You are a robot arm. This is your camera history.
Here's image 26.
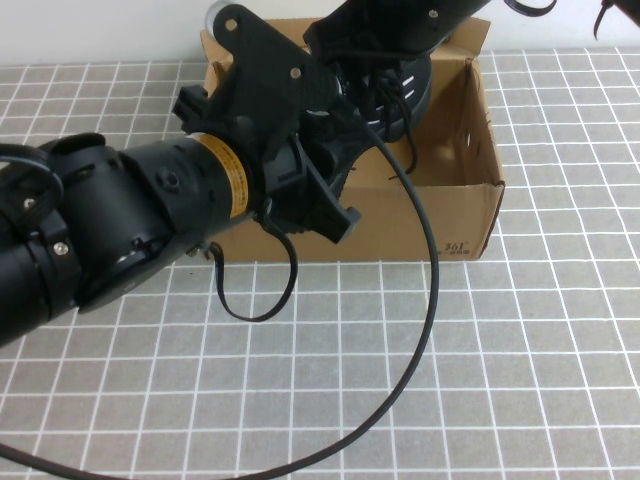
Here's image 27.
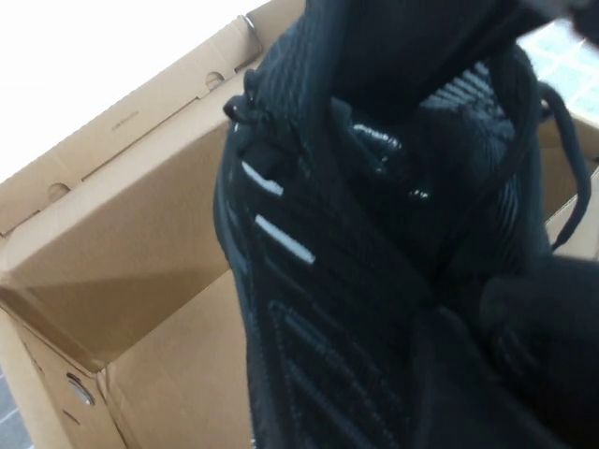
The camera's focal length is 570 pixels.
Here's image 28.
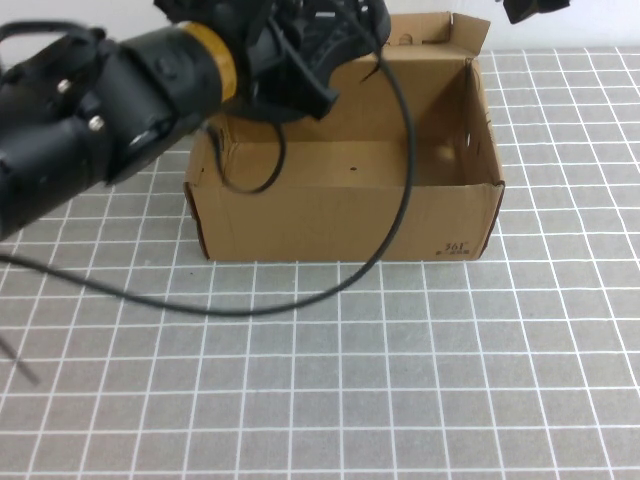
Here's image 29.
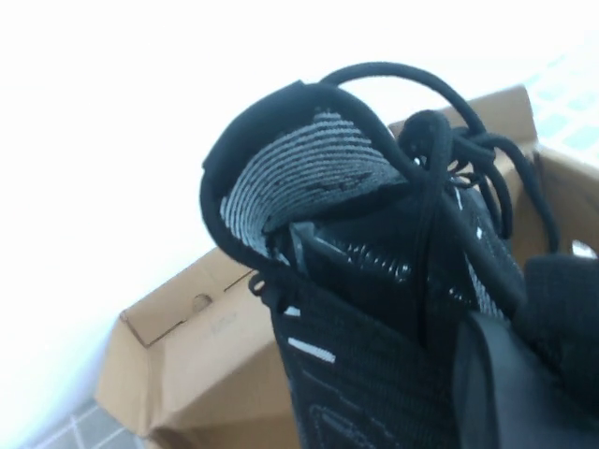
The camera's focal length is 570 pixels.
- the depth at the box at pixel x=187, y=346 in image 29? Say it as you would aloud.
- Seventeen inches
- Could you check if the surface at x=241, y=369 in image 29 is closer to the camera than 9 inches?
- No
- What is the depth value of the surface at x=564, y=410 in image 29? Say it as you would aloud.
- Three inches
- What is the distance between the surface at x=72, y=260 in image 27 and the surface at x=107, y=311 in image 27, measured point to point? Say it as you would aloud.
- Two inches
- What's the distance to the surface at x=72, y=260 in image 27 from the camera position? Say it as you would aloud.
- Fifteen inches
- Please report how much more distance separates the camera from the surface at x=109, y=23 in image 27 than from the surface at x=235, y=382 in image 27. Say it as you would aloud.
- Four inches
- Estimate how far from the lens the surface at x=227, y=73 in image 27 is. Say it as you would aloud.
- Twenty-three inches
